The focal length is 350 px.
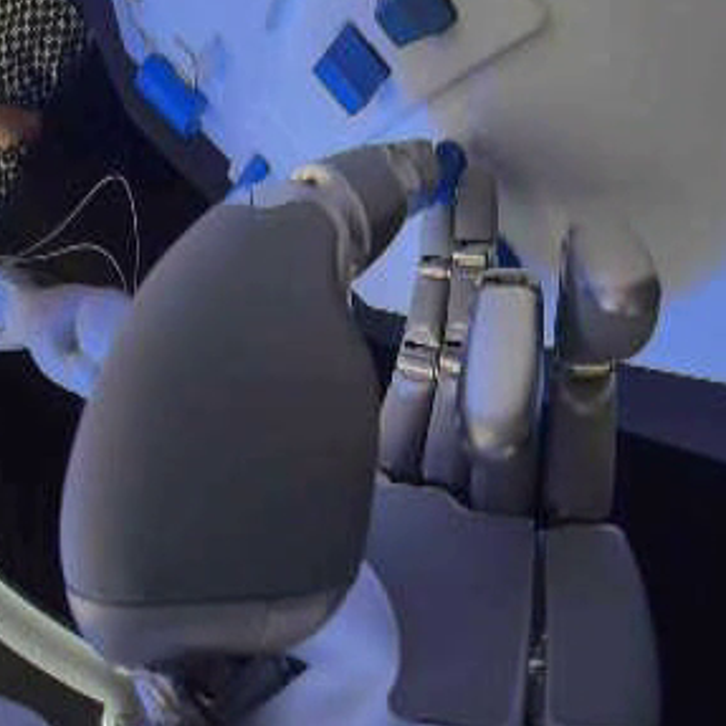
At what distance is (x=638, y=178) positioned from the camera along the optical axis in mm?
83

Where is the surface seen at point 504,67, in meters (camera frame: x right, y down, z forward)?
(0.045, -0.071, 0.084)

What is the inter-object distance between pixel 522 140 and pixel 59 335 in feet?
1.631

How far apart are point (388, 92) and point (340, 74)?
0.089 ft

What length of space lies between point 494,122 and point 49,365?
51.1cm

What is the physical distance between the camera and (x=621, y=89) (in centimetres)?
6.6

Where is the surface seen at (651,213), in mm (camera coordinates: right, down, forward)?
(100, -36, 89)

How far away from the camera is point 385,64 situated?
0.342 ft

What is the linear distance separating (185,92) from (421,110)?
217 millimetres

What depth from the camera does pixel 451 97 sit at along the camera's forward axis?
0.106 m

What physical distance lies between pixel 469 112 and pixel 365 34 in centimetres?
4.5

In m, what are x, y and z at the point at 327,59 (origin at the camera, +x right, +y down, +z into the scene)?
(-0.012, -0.081, 0.096)

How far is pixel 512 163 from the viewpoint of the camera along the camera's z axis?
11.4 cm

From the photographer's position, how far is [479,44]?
0.077 metres

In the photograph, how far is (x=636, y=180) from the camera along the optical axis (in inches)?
3.31

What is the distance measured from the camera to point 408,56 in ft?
0.316

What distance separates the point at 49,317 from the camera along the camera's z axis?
13.03 inches
